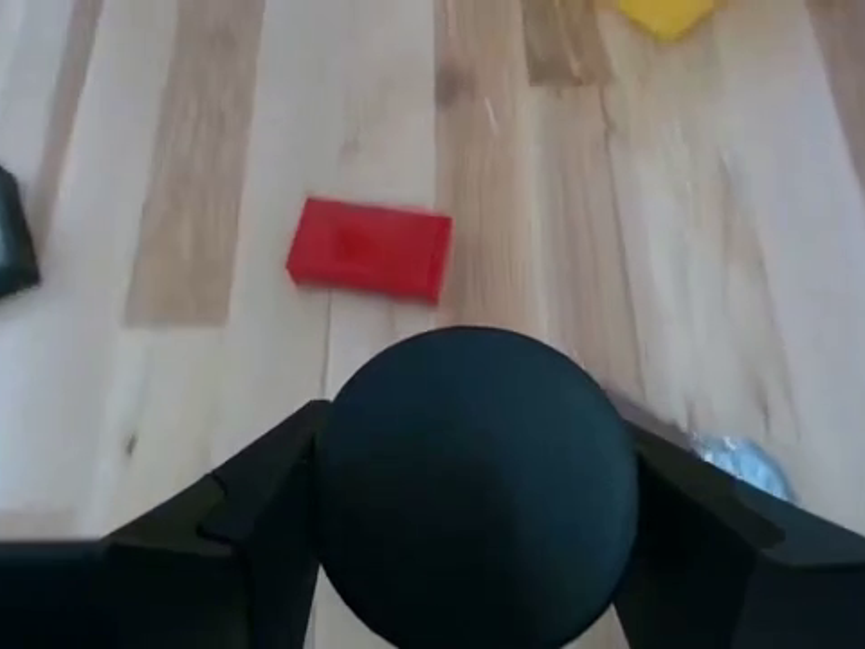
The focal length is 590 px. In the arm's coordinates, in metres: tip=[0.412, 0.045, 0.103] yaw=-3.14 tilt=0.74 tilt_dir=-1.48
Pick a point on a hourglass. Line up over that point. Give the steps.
Hourglass: pixel (474, 458)
Going straight down, the gripper lands at: (455, 426)
Offset right in the image ≈ 0.002 m
Offset up in the image ≈ -0.011 m
Image right, in the arm's axes = (cos(yaw), sin(yaw)) = (cos(-3.14), sin(-3.14)) = (-1.000, -0.002)
Image up, in the arm's axes = (-sin(yaw), cos(yaw)) = (0.002, -1.000)
Move = offset right × image right + offset up × image up = 0.002 × (-1.000, -0.002) + (-0.011) × (0.002, -1.000) = (-0.002, 0.011) m
Target = tip + move = (0.412, 0.045) + (-0.002, 0.011) = (0.410, 0.056) m
Length of the move = √((-0.002)² + 0.011²) = 0.011 m
Lined up to begin with (within 0.02 m)? 0.011 < 0.02, so yes
